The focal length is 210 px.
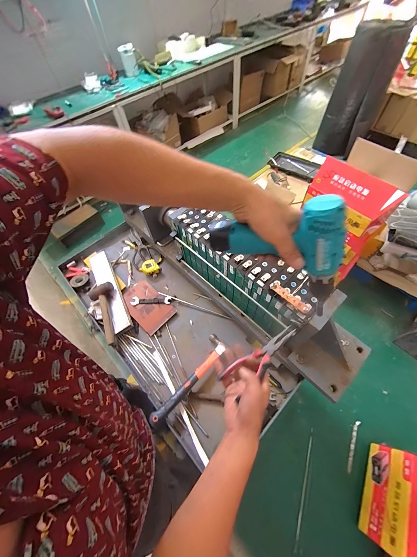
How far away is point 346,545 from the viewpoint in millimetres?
967

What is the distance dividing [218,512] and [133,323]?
0.626 meters

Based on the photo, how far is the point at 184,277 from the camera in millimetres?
925

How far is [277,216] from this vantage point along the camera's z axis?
0.290 metres

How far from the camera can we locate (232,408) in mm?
412

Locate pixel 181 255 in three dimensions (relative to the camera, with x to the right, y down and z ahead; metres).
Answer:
(-0.105, -0.090, 0.834)

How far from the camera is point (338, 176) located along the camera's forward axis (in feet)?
3.390

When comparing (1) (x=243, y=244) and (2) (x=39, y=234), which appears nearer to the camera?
(2) (x=39, y=234)

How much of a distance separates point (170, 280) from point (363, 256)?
1.476 m

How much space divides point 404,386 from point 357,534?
769 mm

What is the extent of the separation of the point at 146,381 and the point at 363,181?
1226mm

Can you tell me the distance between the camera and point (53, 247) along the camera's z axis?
188.7 cm

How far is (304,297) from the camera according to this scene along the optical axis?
1.777 feet

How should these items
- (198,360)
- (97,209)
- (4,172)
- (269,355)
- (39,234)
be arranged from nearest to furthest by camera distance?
(4,172), (39,234), (269,355), (198,360), (97,209)

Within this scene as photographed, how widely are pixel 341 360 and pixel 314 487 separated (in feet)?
3.314

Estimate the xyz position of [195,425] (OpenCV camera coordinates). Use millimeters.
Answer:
(-39, 450, 657)

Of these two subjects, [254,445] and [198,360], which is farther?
[198,360]

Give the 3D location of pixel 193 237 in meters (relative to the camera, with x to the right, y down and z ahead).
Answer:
(-0.048, -0.129, 0.680)

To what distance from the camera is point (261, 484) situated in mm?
1167

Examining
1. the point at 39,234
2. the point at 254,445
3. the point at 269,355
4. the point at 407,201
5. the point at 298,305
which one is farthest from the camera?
the point at 407,201

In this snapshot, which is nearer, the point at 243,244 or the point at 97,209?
the point at 243,244

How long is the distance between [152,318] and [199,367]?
0.256 metres

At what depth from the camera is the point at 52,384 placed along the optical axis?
0.220 metres
